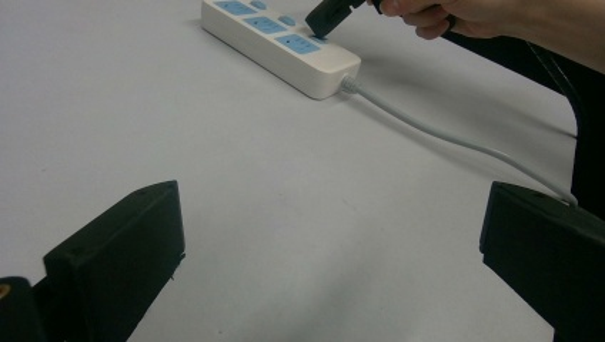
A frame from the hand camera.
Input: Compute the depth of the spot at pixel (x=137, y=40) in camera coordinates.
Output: 27.6 cm
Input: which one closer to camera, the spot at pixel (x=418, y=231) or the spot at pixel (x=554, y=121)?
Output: the spot at pixel (x=418, y=231)
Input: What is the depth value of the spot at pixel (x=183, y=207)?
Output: 16.8 cm
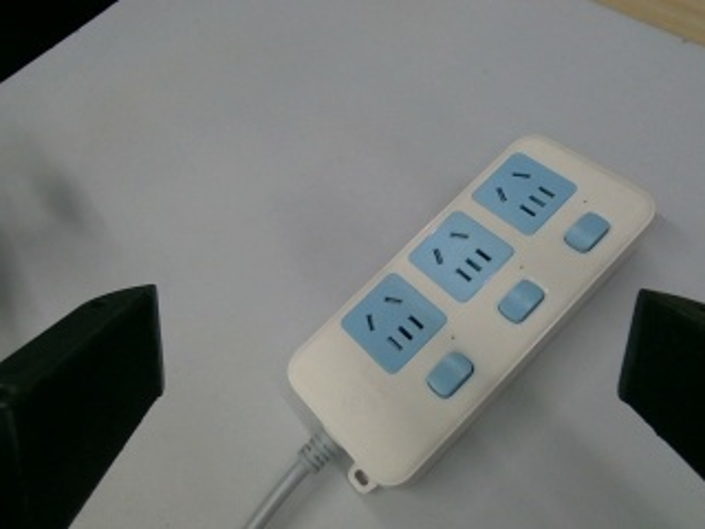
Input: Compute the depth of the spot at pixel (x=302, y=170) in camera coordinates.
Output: 29.2 cm
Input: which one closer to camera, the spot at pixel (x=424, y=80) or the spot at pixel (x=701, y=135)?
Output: the spot at pixel (x=701, y=135)
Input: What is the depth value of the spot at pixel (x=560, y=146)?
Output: 22.7 cm
